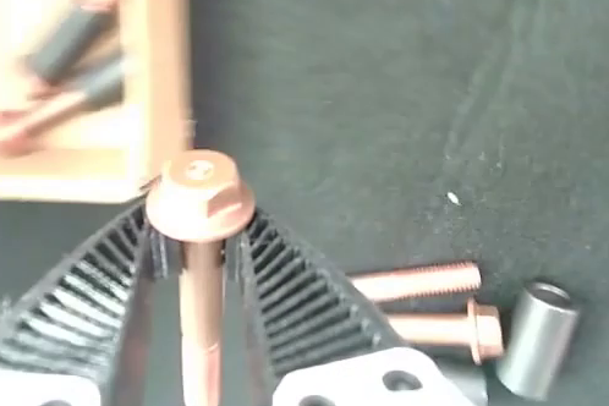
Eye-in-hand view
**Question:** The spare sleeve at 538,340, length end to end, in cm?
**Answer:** 4.1 centimeters

